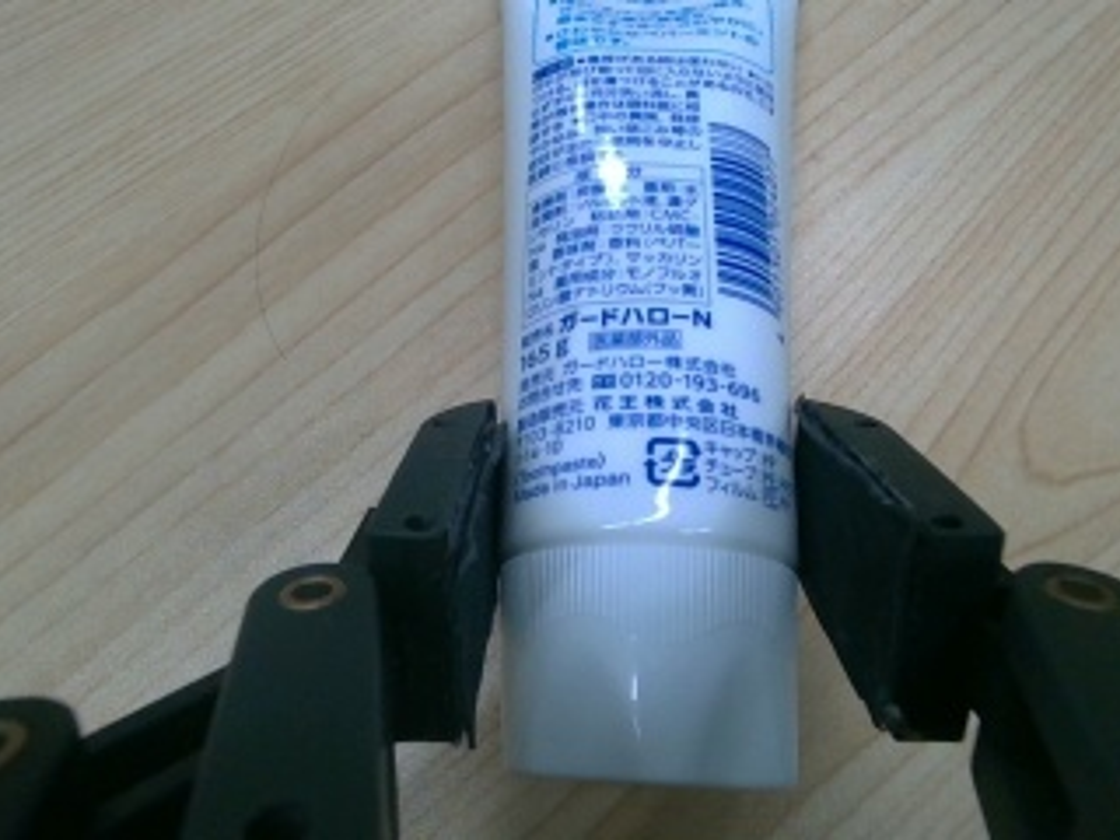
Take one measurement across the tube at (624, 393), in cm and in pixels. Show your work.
True span ~ 3.2 cm
Edge pixels: (505, 393), (785, 393)
Span in the image = 785 - 505 = 280 px
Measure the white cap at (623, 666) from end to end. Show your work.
True span ~ 3.1 cm
Edge pixels: (505, 666), (796, 666)
Span in the image = 796 - 505 = 291 px
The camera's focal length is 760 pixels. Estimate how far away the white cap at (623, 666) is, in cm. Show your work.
Distance from the camera = focal length * true span / span in the image = 760 * 3.1 / 291 = 8.1 cm
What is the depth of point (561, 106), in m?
0.100
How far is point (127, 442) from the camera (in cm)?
13.3
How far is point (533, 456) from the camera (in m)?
0.083
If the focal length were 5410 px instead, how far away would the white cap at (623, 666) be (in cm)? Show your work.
Distance from the camera = focal length * true span / span in the image = 5410 * 3.1 / 291 = 57.6 cm
